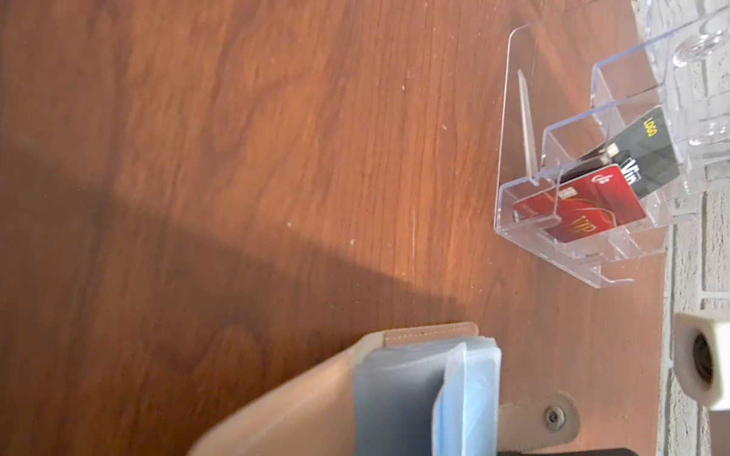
further back: the point at (20, 59) or the point at (635, 395): point at (635, 395)
Distance (the point at (178, 342), the point at (188, 30)) (metres): 0.07
the point at (188, 30) z distance from camera (metres): 0.11
the point at (178, 342)/the point at (329, 149) closer to camera: point at (178, 342)
the point at (507, 235) camera distance (metres): 0.21
straight-line distance the point at (202, 180) to the point at (20, 59) (metres): 0.03
